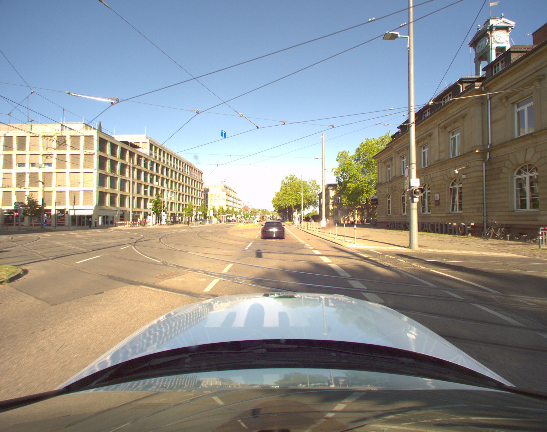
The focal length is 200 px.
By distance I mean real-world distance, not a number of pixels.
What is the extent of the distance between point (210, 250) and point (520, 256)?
41.2 feet

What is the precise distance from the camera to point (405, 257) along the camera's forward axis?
7.77m

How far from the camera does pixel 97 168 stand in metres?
41.9

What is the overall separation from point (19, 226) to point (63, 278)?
5953 centimetres

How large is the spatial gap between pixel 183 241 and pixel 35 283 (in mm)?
9196

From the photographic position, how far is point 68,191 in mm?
41495

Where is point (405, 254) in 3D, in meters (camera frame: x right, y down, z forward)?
(5.16, 1.60, 8.27)

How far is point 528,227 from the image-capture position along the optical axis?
1153cm

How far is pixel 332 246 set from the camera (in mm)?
10889

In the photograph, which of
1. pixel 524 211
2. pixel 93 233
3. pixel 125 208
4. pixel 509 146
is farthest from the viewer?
pixel 125 208

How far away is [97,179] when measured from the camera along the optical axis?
1649 inches

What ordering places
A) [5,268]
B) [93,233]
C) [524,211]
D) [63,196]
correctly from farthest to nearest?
[63,196]
[93,233]
[524,211]
[5,268]

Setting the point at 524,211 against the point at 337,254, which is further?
the point at 524,211

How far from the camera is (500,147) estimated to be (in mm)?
12996

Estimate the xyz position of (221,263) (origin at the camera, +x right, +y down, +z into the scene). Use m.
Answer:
(-1.87, 1.61, 6.85)

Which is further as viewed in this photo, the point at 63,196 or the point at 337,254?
the point at 63,196

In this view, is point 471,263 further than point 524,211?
No

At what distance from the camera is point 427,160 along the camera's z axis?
19.3 meters

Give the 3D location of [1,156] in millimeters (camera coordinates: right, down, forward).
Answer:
(-56469, -11847, 41851)

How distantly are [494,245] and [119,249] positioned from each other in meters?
18.9

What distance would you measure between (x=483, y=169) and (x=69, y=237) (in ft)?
109

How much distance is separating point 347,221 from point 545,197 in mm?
40549

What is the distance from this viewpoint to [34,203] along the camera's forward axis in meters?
36.2
